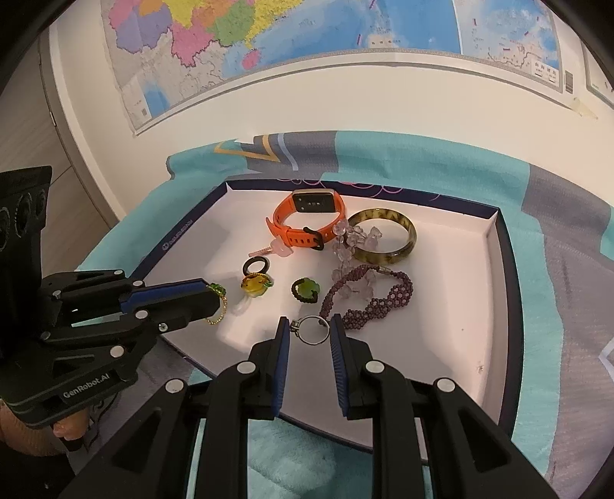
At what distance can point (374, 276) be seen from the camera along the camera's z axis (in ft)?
0.52

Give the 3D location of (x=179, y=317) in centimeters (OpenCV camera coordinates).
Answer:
(-7.0, 2.8, 11.2)

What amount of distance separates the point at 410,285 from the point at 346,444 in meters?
0.10

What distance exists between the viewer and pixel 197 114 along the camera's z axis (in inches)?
13.91

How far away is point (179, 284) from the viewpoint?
5.12 inches

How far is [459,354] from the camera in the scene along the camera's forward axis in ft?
0.37

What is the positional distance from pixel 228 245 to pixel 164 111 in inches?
17.40

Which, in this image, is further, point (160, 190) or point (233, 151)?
point (160, 190)

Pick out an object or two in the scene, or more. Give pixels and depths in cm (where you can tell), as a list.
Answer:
- purple beaded bracelet [380,303]
- yellow ring [254,287]
- silver ring [313,330]
- shallow white tray [453,307]: 13.4 cm
- black ring [255,265]
- brown bangle [384,238]

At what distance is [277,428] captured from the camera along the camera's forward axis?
109 millimetres

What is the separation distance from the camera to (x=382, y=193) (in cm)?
19.4

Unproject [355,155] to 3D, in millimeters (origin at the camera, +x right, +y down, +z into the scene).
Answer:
(60, -141, 276)

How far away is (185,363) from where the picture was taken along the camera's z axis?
0.483 feet

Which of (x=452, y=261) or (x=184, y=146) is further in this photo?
(x=184, y=146)

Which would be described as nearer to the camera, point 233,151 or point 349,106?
point 349,106

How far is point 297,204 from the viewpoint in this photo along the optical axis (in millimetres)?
227

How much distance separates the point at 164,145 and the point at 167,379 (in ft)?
1.88

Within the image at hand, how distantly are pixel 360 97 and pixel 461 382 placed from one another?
0.31 m
